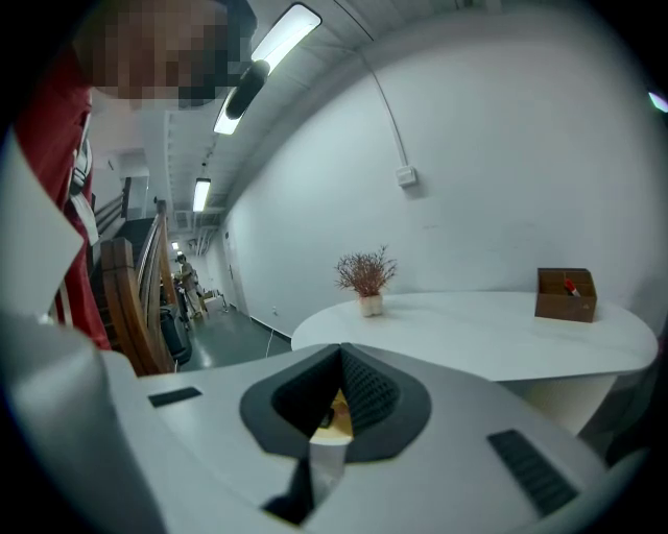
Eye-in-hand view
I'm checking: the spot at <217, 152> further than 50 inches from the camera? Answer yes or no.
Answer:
yes
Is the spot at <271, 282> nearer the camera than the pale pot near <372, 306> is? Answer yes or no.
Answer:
no
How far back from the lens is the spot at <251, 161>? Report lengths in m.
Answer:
roughly 1.836 meters
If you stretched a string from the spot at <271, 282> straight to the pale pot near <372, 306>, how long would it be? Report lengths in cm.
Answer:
roughly 155.9 centimeters
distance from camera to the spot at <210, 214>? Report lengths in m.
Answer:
roughly 3.138 meters
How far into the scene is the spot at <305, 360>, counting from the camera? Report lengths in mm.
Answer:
roughly 86 millimeters
